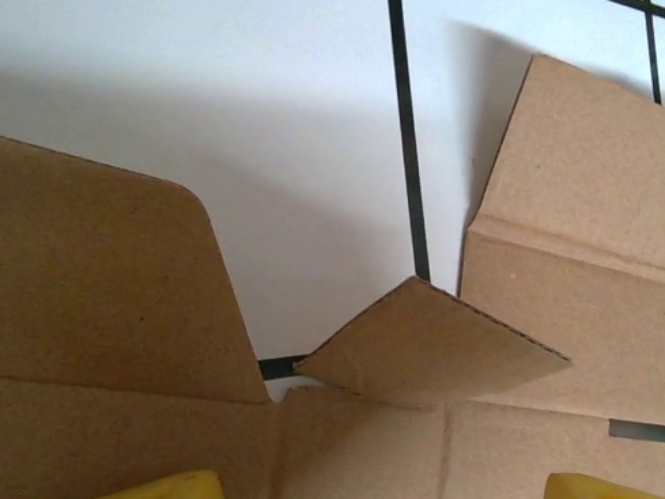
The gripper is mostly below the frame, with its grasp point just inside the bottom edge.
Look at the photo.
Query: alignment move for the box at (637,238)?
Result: 7.6 centimetres right and 1.9 centimetres up
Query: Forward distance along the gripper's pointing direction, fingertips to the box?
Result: About 8.1 centimetres
